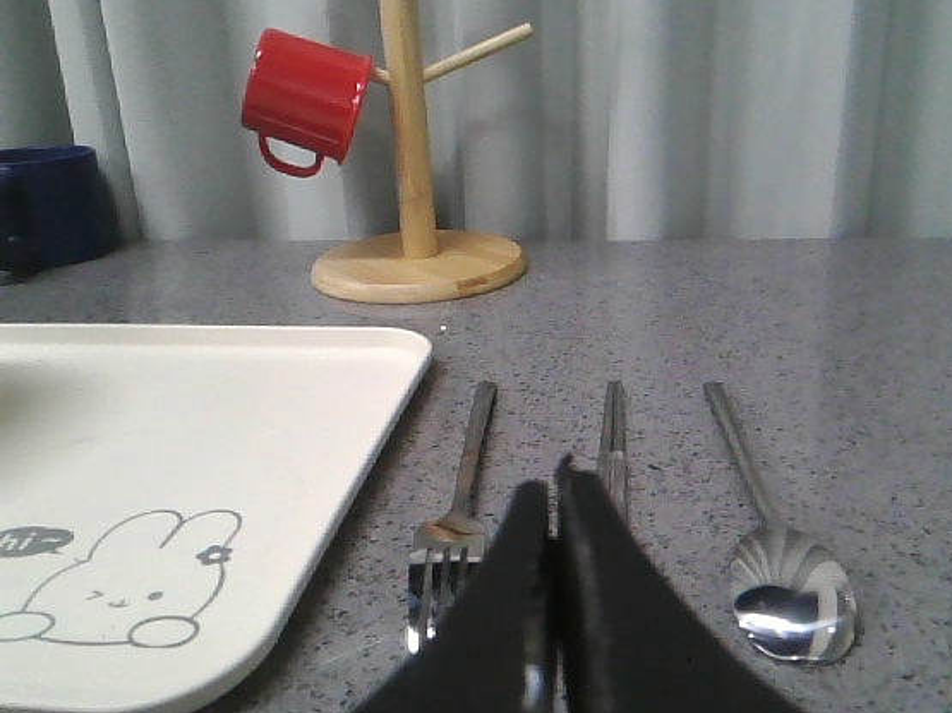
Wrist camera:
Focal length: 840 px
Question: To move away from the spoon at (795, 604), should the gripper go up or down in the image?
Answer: Up

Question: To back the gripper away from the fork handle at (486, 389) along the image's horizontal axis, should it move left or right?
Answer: Right

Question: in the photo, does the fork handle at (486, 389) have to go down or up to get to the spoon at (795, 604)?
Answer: Down

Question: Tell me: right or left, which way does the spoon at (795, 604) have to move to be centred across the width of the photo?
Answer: Left

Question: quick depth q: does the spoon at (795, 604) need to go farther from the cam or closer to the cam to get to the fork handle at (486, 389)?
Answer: Farther

